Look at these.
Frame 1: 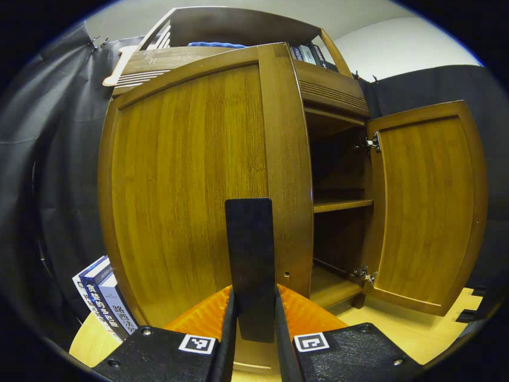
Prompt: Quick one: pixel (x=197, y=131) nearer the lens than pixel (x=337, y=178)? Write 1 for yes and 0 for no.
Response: 1

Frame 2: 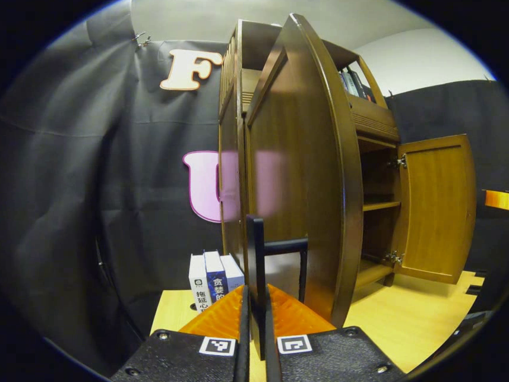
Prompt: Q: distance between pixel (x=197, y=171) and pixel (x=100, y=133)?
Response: 36.5cm

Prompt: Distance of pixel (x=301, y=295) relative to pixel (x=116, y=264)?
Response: 57.2cm

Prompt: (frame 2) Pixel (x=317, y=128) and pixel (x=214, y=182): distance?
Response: 57.7cm

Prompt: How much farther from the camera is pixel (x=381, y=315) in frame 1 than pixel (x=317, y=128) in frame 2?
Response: 20.9cm

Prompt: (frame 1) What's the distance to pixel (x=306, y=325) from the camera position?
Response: 7.1cm

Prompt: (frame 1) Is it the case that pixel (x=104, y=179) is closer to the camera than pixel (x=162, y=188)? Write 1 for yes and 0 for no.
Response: 0

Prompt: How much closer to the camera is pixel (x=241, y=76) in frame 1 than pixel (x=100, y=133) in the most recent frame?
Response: 22.1cm

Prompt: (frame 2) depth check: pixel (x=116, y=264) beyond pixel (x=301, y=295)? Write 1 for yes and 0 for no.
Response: 1

